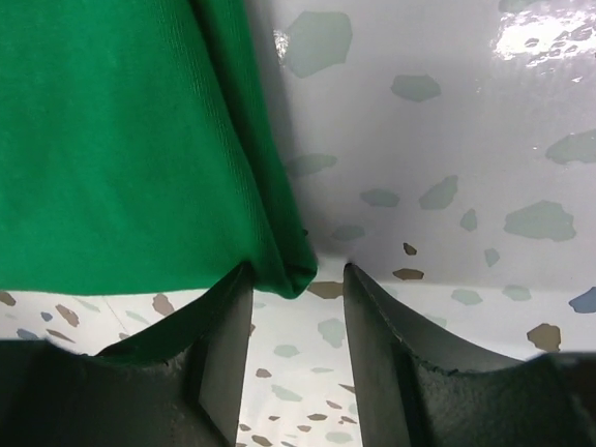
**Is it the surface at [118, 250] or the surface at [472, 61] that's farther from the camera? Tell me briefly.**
The surface at [118, 250], I'd say.

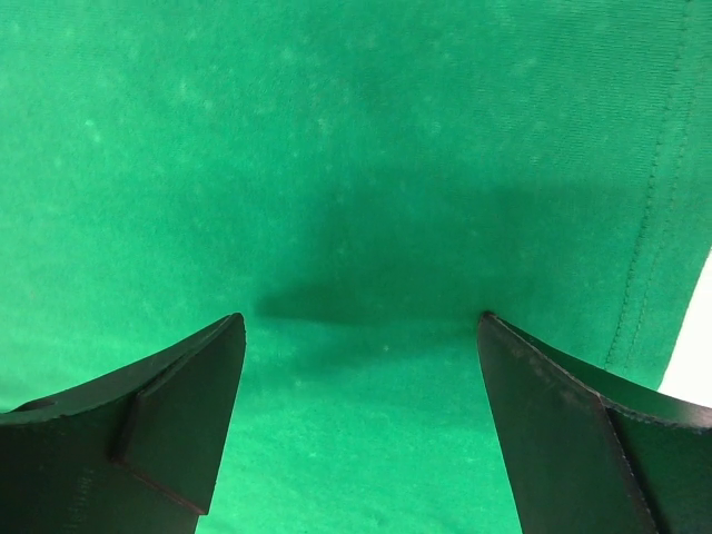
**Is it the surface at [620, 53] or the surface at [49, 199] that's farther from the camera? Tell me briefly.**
The surface at [49, 199], I'd say.

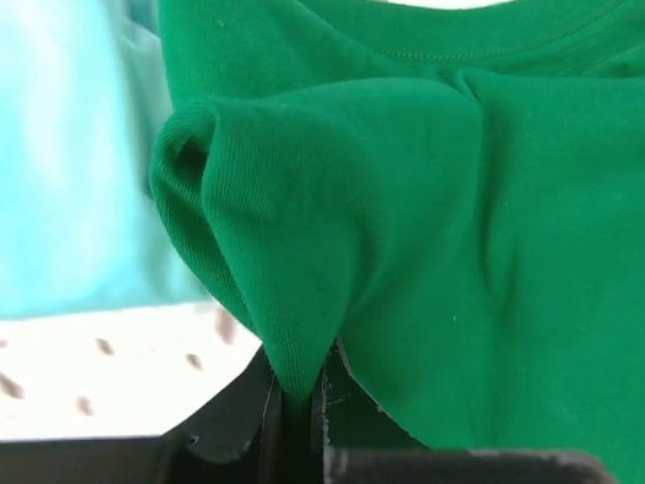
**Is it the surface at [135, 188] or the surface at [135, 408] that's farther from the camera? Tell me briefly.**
The surface at [135, 408], I'd say.

